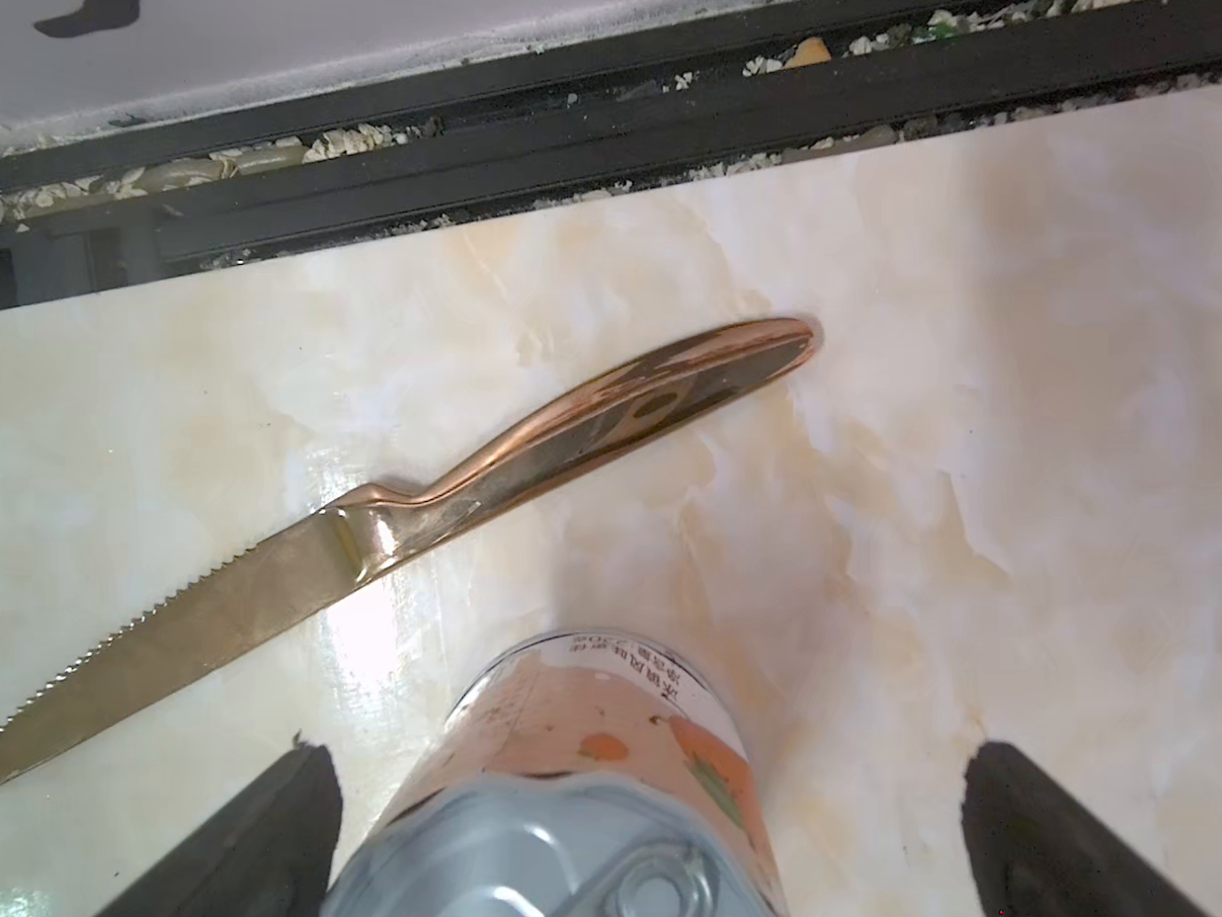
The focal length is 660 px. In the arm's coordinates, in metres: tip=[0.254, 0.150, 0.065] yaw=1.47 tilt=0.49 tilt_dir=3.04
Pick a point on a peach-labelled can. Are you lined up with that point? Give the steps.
Peach-labelled can: at (588, 853)
Going straight down, the gripper lands at: (639, 793)
Gap right in the image ≈ -0.007 m
Gap up in the image ≈ -0.007 m
Image right, in the arm's axes = (cos(yaw), sin(yaw)) = (cos(1.47), sin(1.47)) = (0.101, 0.995)
Image up, in the arm's axes = (-sin(yaw), cos(yaw)) = (-0.995, 0.101)
Move = gap right * image right + gap up * image up = -0.007 * (0.101, 0.995) + (-0.007) * (-0.995, 0.101) = (0.006, -0.008) m
Goal = tip + move = (0.254, 0.150) + (0.006, -0.008) = (0.260, 0.142) m
Length of the move = sqrt(0.006^2 + (-0.008)^2) = 0.010 m
Lined up (within 0.02 m)? 0.010 < 0.02, so yes
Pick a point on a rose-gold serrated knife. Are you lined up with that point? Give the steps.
Rose-gold serrated knife: at (383, 535)
Going straight down, the gripper lands at: (639, 793)
Gap right in the image ≈ -0.057 m
Gap up in the image ≈ 0.026 m
Image right, in the arm's axes = (cos(yaw), sin(yaw)) = (cos(1.47), sin(1.47)) = (0.101, 0.995)
Image up, in the arm's axes = (-sin(yaw), cos(yaw)) = (-0.995, 0.101)
Move = gap right * image right + gap up * image up = -0.057 * (0.101, 0.995) + 0.026 * (-0.995, 0.101) = (-0.032, -0.054) m
Goal = tip + move = (0.254, 0.150) + (-0.032, -0.054) = (0.222, 0.096) m
Length of the move = sqrt((-0.032)^2 + (-0.054)^2) = 0.063 m
Lined up (within 0.02 m)? 0.063 >= 0.02, so no
